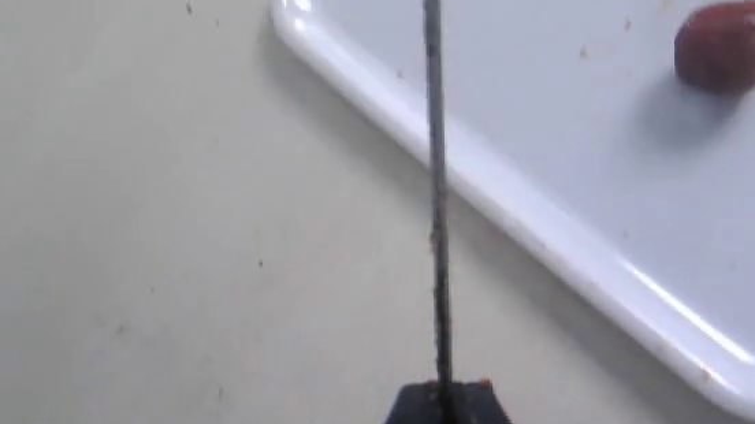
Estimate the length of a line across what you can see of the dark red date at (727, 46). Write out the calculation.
Actual size ≈ 2.6 cm
Edges: (727, 2), (727, 93)
Size in pixels = 93 − 2 = 91 px
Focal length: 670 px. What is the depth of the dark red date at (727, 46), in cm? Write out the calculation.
Depth = focal length × actual size / size in pixels = 670 × 2.6 / 91 = 19.1 cm
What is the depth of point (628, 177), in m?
0.221
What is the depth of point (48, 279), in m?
0.312
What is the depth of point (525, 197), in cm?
23.1
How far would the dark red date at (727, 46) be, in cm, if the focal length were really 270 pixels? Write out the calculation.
Depth = focal length × actual size / size in pixels = 270 × 2.6 / 91 = 7.7 cm
